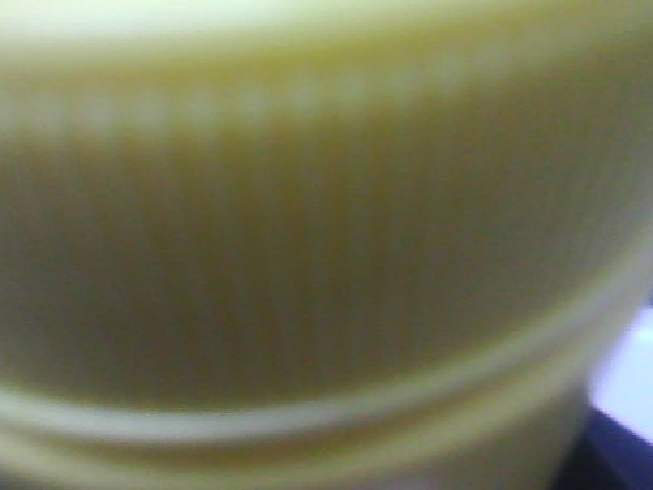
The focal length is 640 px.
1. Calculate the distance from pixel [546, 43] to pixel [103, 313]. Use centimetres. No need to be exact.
12
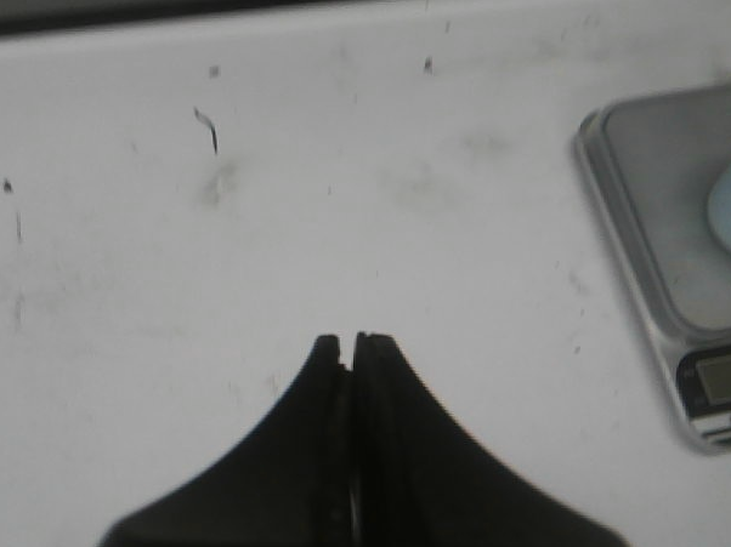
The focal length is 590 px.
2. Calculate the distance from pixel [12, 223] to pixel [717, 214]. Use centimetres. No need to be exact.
40
